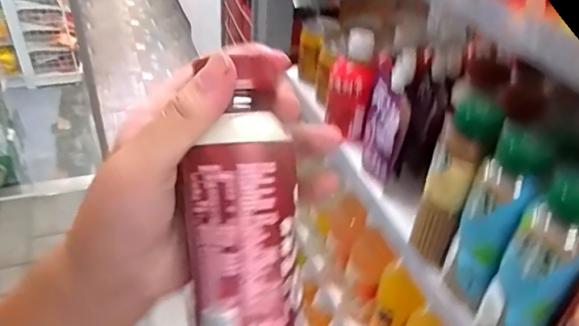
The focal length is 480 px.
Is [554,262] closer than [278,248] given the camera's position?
No

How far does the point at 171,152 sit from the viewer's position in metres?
0.204

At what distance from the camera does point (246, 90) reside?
0.720 feet

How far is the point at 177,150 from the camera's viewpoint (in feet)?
0.677

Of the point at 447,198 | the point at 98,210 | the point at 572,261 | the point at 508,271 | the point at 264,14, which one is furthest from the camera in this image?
the point at 264,14

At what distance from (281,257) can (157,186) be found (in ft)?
0.209

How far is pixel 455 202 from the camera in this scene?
420 mm

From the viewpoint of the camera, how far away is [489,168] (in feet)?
1.245

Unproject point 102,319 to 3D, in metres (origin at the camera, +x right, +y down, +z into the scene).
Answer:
(-0.096, 0.081, 0.248)

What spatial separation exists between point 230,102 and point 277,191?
45mm

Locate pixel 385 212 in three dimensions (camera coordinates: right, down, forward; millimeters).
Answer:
(110, 57, 550)

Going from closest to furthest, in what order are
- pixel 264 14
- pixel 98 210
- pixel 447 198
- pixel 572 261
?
pixel 98 210, pixel 572 261, pixel 447 198, pixel 264 14

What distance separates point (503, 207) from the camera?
0.368m

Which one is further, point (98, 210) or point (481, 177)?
point (481, 177)

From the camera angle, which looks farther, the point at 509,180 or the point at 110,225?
the point at 509,180

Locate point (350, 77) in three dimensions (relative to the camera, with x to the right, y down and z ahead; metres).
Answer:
(0.077, -0.109, 0.610)

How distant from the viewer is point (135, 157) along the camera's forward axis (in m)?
0.199

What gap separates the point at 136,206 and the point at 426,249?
0.334 m

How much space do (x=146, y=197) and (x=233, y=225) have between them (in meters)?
0.040

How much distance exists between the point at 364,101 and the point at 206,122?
0.422m

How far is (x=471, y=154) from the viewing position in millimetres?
407

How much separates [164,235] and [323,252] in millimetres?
548

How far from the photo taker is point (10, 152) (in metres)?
2.310
